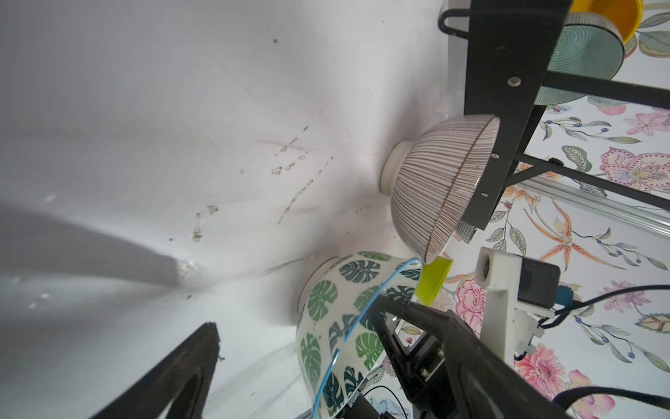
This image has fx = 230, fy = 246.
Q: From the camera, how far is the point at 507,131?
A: 8 in
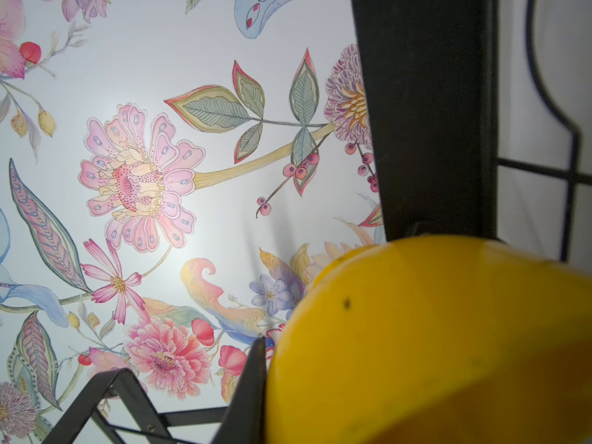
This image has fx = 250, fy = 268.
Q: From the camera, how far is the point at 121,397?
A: 6 in
